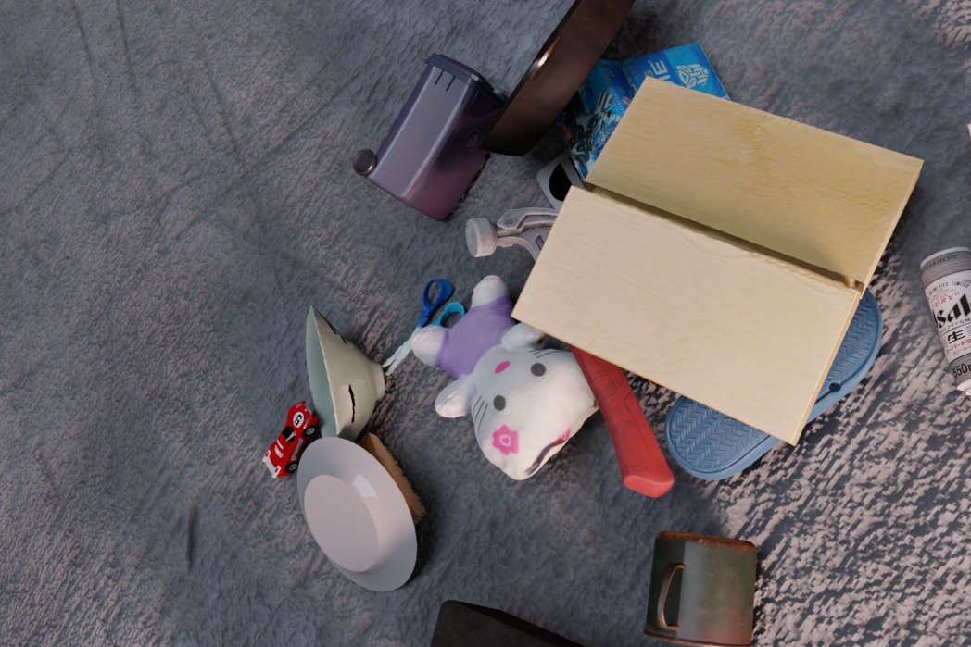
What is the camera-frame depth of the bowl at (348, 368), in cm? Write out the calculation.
Edges: (312, 306), (329, 437)
Real span across the view ≈ 14.4 cm
Apparent span = sqrt((329 - 312)^2 + (437 - 306)^2) = 132 px
Focal length ≈ 850 px
Distance from the camera = focal length * real span / apparent span = 850 * 14.4 / 132 = 92.7 cm
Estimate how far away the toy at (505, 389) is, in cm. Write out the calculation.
Edges: (419, 329), (546, 463)
Real span across the view ≈ 17.7 cm
Apparent span = sqrt((546 - 419)^2 + (463 - 329)^2) = 185 px
Distance from the camera = focal length * real span / apparent span = 850 * 17.7 / 185 = 81.3 cm
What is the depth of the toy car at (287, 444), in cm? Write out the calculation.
Edges: (309, 408), (272, 476)
Real span across the view ≈ 8.9 cm
Apparent span = sqrt((309 - 272)^2 + (476 - 408)^2) = 77 px
Distance from the camera = focal length * real span / apparent span = 850 * 8.9 / 77 = 98.2 cm
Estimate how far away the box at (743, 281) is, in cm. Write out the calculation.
Edges: (774, 115), (652, 383)
Real span across the view ≈ 23.9 cm
Apparent span = sqrt((774 - 652)^2 + (383 - 115)^2) = 294 px
Distance from the camera = focal length * real span / apparent span = 850 * 23.9 / 294 = 69.1 cm
